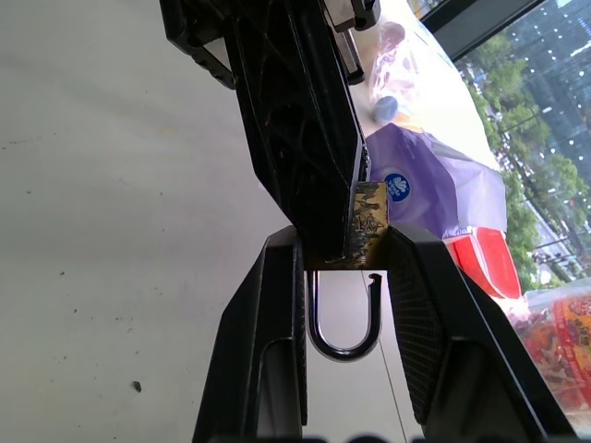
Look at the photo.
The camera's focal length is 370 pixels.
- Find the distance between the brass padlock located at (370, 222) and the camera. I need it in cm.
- The depth is 9.2 cm.
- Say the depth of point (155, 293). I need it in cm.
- The camera is 17.9 cm from point (155, 293).
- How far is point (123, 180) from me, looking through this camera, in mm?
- Estimated at 195 mm.
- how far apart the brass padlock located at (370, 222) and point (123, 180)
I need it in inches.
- Roughly 6.0 in in a straight line.
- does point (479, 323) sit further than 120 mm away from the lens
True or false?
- False.
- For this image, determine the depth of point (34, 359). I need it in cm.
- Roughly 13.5 cm from the viewpoint.
